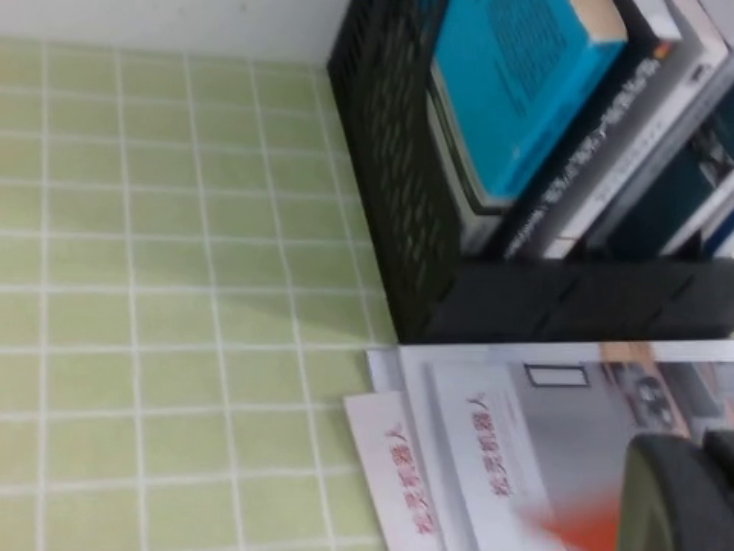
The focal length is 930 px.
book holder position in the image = [388, 118]
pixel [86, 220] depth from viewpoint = 57.4 centimeters
